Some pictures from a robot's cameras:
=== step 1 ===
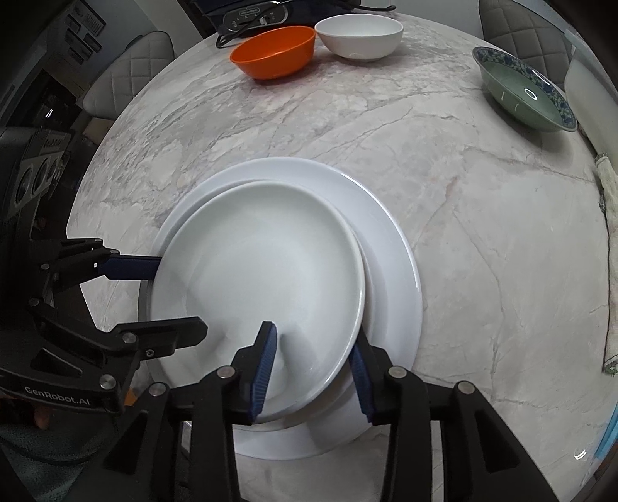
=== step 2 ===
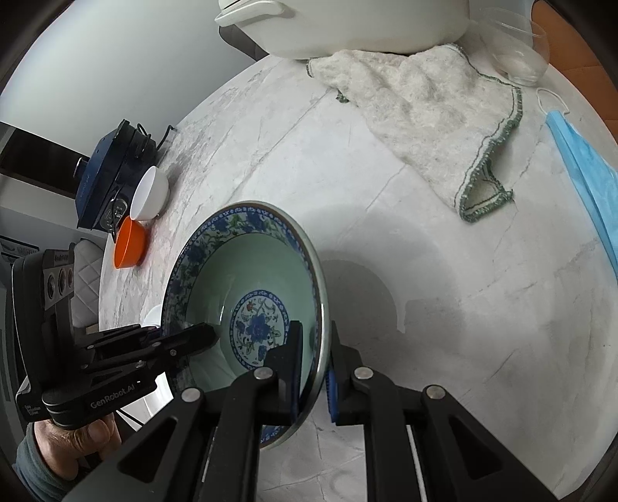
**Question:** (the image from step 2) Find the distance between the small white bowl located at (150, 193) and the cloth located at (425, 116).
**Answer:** Roughly 409 mm in a straight line.

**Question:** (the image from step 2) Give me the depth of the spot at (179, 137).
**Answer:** I'd say 446 mm.

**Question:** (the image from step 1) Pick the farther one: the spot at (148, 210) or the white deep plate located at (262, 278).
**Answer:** The spot at (148, 210) is further.

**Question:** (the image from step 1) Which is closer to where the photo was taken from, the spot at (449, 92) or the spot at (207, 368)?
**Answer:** That would be the spot at (207, 368).

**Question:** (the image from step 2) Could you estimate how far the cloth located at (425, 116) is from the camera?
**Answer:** It's about 158 mm away.

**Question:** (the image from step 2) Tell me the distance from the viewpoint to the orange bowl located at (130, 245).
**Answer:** It's about 348 mm away.

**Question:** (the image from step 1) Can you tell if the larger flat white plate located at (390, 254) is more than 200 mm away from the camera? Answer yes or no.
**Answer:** No

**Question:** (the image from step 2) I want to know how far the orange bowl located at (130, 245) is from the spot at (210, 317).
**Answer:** 316 mm or so.

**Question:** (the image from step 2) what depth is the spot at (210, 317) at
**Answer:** Close to 178 mm.

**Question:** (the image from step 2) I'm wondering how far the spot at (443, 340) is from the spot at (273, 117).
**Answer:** Looks like 325 mm.

